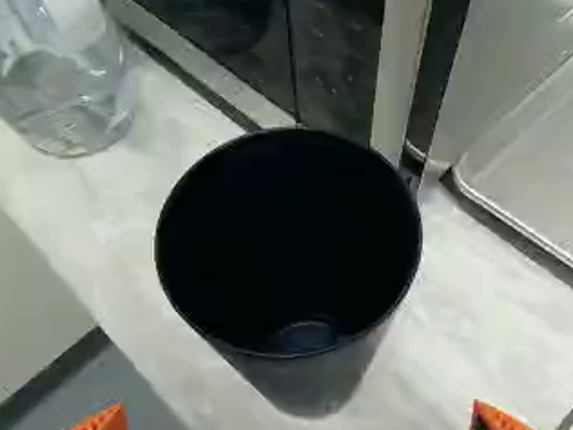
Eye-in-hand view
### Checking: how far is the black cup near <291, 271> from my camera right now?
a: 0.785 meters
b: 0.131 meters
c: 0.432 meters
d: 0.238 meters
d

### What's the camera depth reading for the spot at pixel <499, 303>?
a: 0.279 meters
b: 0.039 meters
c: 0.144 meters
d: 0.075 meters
a

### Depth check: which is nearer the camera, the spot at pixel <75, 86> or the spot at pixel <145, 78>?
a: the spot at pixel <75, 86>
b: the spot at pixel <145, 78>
a

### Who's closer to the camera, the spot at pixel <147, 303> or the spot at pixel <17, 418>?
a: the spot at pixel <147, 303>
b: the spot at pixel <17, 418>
a

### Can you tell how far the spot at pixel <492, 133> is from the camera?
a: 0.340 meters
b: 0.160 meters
a

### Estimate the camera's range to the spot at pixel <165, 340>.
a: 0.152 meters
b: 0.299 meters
b

